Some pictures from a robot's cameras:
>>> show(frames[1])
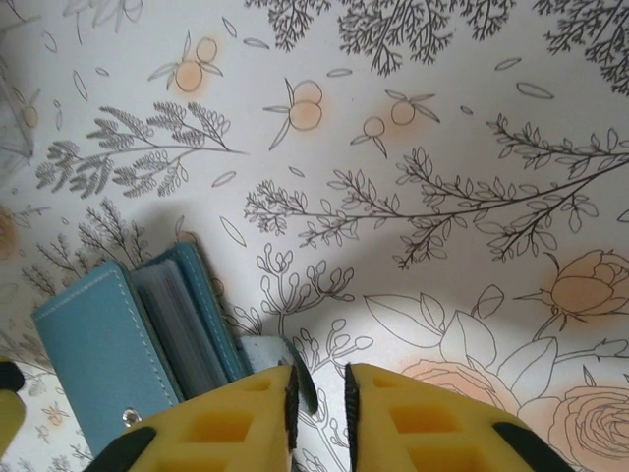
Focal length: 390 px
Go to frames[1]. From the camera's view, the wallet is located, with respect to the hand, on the left.
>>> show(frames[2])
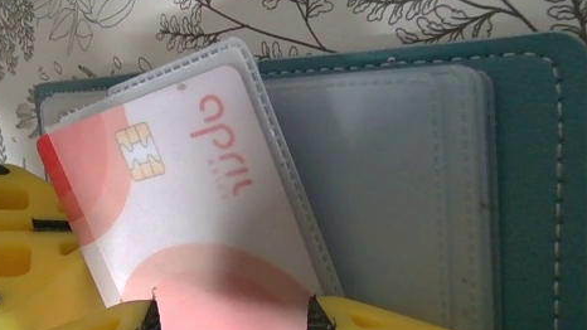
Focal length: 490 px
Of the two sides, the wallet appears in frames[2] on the right.
